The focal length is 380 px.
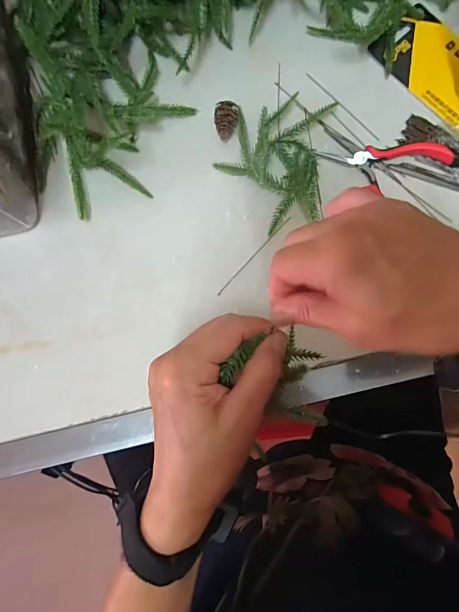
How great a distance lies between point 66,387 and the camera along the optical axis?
35.2 centimetres

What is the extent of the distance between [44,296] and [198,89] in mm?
253

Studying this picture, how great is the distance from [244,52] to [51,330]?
334 millimetres

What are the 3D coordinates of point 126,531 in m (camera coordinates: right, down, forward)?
(-0.062, 0.139, 0.238)

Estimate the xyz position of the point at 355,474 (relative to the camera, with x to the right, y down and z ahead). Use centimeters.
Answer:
(12.9, 17.2, 38.1)

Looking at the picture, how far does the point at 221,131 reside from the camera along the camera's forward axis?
36.5 cm

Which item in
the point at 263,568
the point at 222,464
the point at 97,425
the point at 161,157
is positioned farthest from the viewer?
the point at 161,157

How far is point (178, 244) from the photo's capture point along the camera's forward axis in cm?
36.2

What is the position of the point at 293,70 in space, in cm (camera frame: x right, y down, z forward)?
(6.5, -23.7, 38.2)

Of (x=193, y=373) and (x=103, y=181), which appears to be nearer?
(x=193, y=373)

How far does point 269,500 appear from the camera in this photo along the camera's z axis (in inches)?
14.42

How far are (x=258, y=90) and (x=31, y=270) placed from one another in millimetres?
284

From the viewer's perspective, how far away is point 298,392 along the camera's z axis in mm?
333

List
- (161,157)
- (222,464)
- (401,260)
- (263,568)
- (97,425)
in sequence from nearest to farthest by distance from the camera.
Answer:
(401,260), (222,464), (263,568), (97,425), (161,157)

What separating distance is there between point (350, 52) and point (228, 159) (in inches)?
6.67

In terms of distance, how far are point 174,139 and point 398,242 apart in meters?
0.282

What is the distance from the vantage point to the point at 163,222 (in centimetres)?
36.7

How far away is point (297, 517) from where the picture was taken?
0.318 metres

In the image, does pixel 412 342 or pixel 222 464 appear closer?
pixel 412 342

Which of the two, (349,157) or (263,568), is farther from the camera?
(349,157)

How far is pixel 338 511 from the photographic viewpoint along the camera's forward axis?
316mm

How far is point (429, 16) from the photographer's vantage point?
37.6 cm

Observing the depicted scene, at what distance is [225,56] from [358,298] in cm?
33.7
